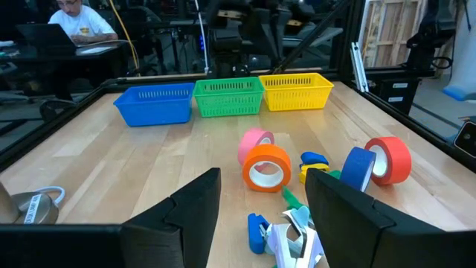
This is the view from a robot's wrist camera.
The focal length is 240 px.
In image terms, to be aligned with the gripper, the red tape roll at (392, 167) must travel to the left.
Since the red tape roll won't move, the yellow basket at (296, 91) must go to the right in the image to meet it.
As viewed by the camera, the gripper fingers sit, relative to the green basket at (227, 97), on the right.
the green basket at (227, 97) is the destination; in depth from the camera, the red tape roll goes farther
toward the yellow basket at (296, 91), the camera-relative depth direction for the red tape roll: farther
